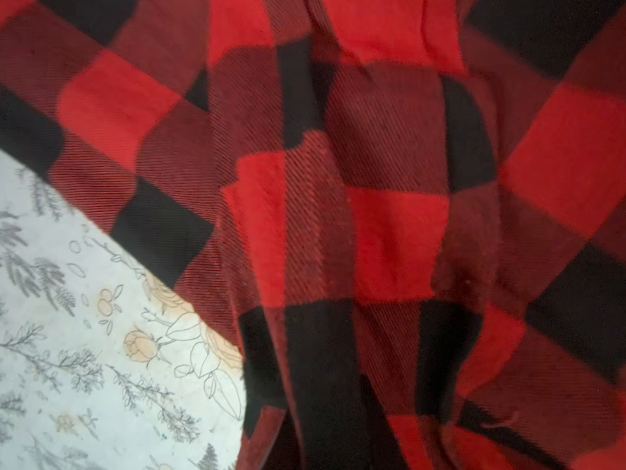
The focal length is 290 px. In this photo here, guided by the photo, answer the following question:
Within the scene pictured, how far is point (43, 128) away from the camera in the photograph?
0.447 ft

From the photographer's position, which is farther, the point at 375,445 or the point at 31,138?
the point at 31,138

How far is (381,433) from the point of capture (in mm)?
69

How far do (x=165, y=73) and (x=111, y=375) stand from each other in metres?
0.144

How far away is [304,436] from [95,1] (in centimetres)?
16.3

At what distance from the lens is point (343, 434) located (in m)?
0.069

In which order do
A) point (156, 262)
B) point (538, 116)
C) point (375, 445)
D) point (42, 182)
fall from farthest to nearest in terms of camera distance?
point (42, 182)
point (156, 262)
point (538, 116)
point (375, 445)

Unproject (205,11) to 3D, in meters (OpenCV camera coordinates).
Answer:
(-0.039, -0.076, 0.108)

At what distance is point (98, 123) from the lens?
126 millimetres

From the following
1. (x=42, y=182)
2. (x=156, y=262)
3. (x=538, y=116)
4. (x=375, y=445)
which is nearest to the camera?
(x=375, y=445)

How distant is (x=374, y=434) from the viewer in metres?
0.068

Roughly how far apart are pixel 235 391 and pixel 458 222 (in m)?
0.126

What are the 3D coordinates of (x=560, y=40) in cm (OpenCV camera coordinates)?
(7.7, -5.7, 8.3)

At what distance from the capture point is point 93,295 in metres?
0.158

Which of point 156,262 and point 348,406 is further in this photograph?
point 156,262

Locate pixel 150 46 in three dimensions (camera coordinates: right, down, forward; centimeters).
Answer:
(-6.3, -6.9, 11.7)

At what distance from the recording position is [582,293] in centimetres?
9.5

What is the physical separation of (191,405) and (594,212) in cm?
18.8

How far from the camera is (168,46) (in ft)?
0.377

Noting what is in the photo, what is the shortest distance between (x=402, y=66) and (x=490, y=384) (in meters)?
0.115

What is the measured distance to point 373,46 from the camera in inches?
3.70

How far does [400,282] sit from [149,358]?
132 millimetres
